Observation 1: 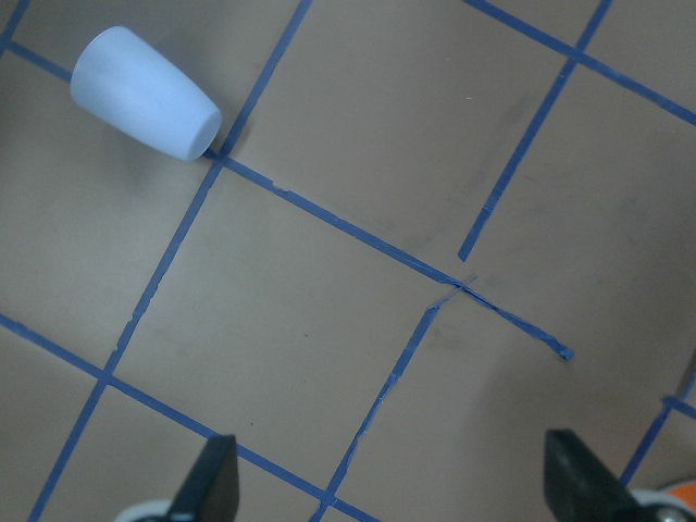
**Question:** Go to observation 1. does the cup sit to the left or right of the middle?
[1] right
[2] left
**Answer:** 2

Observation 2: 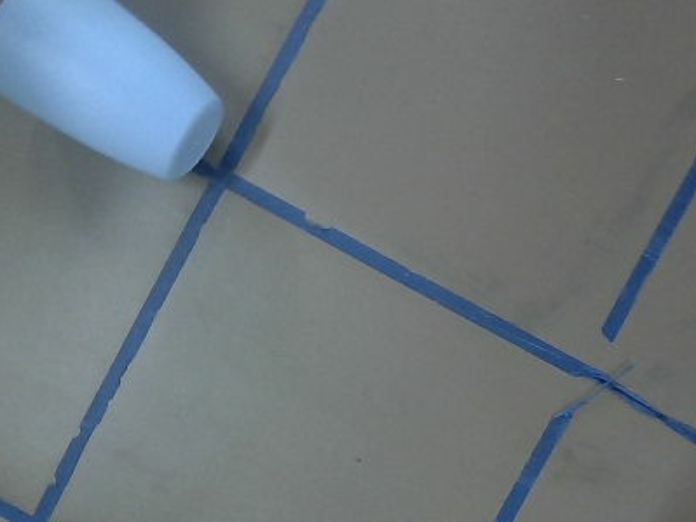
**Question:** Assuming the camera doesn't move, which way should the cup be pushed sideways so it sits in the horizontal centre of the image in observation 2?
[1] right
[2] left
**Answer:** 1

